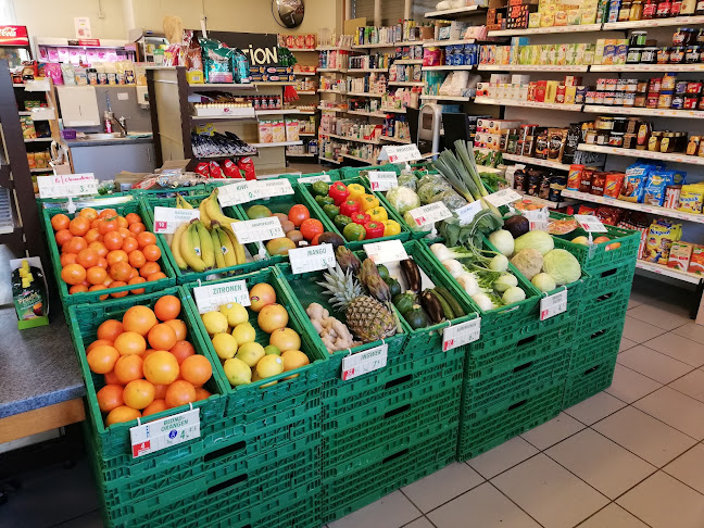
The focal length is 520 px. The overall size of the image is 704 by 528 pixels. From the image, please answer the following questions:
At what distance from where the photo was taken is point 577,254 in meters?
2.79

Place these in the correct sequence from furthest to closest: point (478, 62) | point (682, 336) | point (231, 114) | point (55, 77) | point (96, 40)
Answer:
point (96, 40) > point (55, 77) > point (478, 62) > point (231, 114) > point (682, 336)

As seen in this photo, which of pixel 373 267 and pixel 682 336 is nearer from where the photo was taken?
pixel 373 267

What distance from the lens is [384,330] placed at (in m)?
2.04

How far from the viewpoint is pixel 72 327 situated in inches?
70.4

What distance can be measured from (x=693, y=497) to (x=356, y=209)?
7.05 ft

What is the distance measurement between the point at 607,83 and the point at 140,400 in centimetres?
475

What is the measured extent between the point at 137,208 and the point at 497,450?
7.23ft

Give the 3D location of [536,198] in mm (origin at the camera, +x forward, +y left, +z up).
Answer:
(5637, -2004, 715)

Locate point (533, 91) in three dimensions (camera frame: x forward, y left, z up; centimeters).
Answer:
(548, -192, 182)

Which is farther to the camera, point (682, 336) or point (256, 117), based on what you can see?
point (256, 117)

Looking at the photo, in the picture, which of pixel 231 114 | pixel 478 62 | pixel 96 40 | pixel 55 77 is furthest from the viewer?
pixel 96 40

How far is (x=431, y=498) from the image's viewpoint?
2.42 metres

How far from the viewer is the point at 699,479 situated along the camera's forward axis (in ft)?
8.55

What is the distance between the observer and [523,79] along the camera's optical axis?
223 inches

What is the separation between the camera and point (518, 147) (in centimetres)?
578

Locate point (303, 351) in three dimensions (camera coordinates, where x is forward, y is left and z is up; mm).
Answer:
(1992, 186, -336)

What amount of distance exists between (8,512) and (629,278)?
11.2 ft

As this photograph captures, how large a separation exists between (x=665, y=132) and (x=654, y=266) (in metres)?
1.17

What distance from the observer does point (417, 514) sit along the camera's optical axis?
2.32m

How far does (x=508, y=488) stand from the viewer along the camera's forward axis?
8.20ft

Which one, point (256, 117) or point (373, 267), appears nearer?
point (373, 267)

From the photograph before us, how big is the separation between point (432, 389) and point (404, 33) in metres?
7.16
